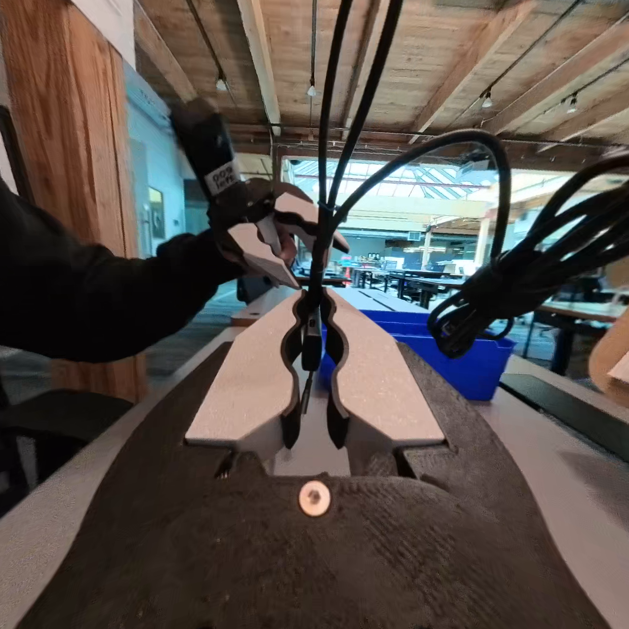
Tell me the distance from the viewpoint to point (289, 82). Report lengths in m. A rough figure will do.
3.8 m.
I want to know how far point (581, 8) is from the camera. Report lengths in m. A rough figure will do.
2.6 m.
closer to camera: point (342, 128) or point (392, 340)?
Point (392, 340).
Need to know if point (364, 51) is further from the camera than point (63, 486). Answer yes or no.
Yes.
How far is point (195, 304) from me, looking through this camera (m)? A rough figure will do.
0.4 m.
